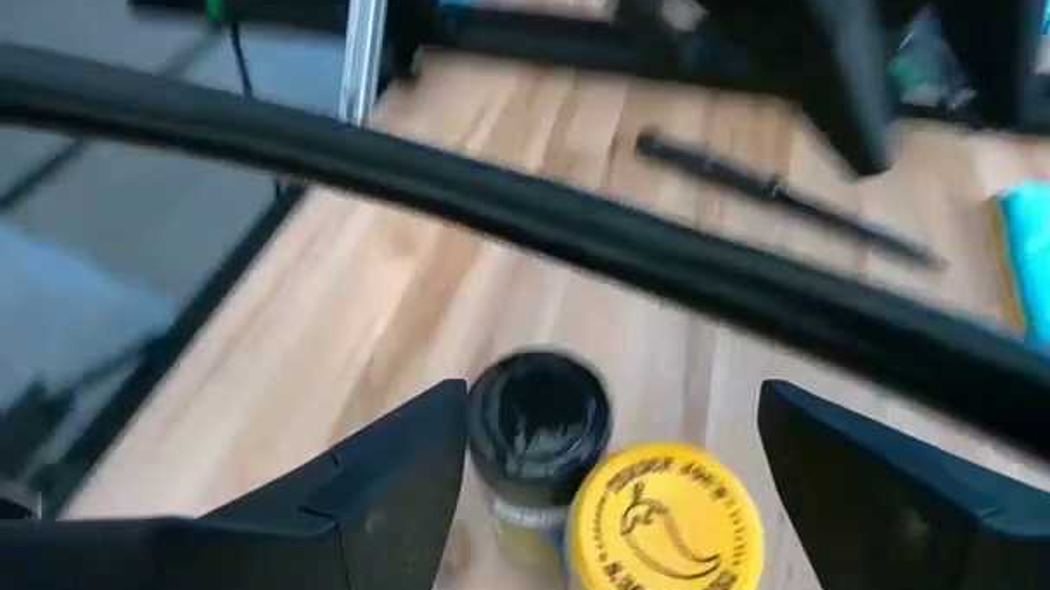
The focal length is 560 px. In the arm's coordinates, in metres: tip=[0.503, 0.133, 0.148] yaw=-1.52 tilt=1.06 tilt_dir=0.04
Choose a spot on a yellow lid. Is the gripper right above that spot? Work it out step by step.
Yellow lid: pixel (666, 549)
Going straight down, the gripper lands at: (602, 494)
Gap right in the image ≈ 0.015 m
Gap up in the image ≈ -0.013 m
Image right, in the arm's axes = (cos(yaw), sin(yaw)) = (cos(-1.52), sin(-1.52)) = (0.051, -0.999)
Image up, in the arm's axes = (-sin(yaw), cos(yaw)) = (0.999, 0.051)
Move = gap right × image right + gap up × image up = 0.015 × (0.051, -0.999) + (-0.013) × (0.999, 0.051) = (-0.012, -0.016) m
Target = tip + move = (0.503, 0.133) + (-0.012, -0.016) = (0.491, 0.117) m
Distance to move = √((-0.012)² + (-0.016)²) = 0.02000 m
Lined up (within 0.02 m)? 0.02000 ≥ 0.02, so no
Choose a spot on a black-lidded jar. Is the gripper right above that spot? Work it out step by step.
Black-lidded jar: pixel (540, 409)
Going straight down, the gripper lands at: (602, 494)
Gap right in the image ≈ -0.017 m
Gap up in the image ≈ 0.026 m
Image right, in the arm's axes = (cos(yaw), sin(yaw)) = (cos(-1.52), sin(-1.52)) = (0.051, -0.999)
Image up, in the arm's axes = (-sin(yaw), cos(yaw)) = (0.999, 0.051)
Move = gap right × image right + gap up × image up = -0.017 × (0.051, -0.999) + 0.026 × (0.999, 0.051) = (0.025, 0.018) m
Target = tip + move = (0.503, 0.133) + (0.025, 0.018) = (0.528, 0.151) m
Distance to move = √(0.025² + 0.018²) = 0.031 m
Lined up (within 0.02 m)? 0.031 ≥ 0.02, so no
